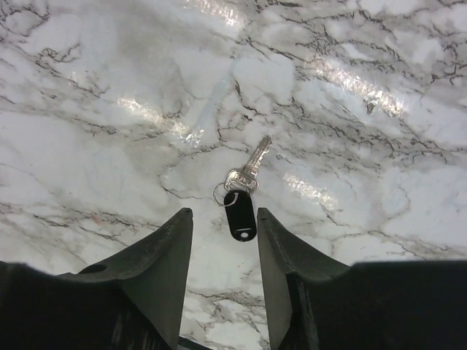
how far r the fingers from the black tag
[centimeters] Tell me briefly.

8.1 centimetres in a straight line.

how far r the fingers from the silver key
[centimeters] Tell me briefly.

7.5 centimetres in a straight line.

